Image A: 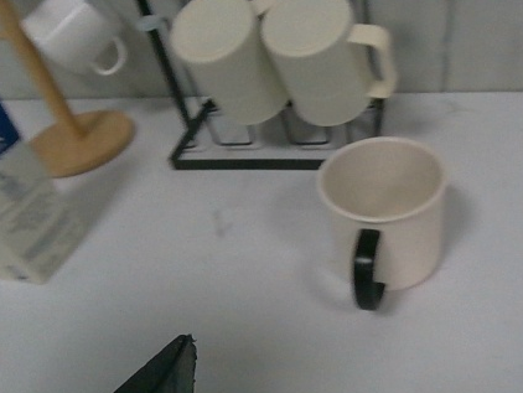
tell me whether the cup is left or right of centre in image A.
Right.
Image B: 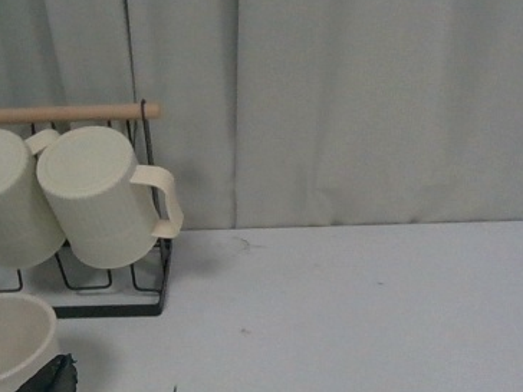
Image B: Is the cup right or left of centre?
Left.
